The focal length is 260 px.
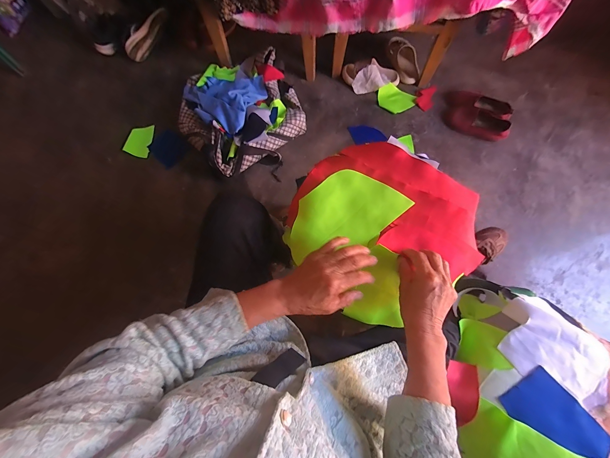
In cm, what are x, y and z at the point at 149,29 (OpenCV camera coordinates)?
(-61.2, -78.3, 100.9)

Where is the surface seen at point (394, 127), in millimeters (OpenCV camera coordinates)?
(352, -400, 1012)

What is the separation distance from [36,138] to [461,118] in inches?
71.47

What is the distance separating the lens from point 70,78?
1.03m

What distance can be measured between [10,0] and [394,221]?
5.153 feet

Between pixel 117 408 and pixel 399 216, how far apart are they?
0.44 metres

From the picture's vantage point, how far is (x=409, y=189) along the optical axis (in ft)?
1.52

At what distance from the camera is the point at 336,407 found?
35.9 cm

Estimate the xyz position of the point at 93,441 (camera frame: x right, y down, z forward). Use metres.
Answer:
(-0.153, 0.154, 0.185)

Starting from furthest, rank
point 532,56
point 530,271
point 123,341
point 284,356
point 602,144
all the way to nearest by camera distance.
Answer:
point 532,56 > point 602,144 > point 530,271 > point 284,356 > point 123,341

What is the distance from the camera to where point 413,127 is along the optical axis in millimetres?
1011

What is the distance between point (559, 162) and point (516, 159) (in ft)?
0.53

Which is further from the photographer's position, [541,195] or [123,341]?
[541,195]

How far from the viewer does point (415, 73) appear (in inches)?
40.55

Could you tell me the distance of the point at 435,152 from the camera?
3.214 feet

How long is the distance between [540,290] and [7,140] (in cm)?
216.6

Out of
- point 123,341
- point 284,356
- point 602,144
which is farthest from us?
point 602,144

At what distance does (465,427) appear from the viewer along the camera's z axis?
1.643ft

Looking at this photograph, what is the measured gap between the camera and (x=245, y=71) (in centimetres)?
97.9

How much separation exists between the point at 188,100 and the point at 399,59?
2.776 ft

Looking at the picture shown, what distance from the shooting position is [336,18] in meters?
0.72

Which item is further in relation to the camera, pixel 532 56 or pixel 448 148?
pixel 532 56

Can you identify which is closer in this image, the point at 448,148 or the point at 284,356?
the point at 284,356
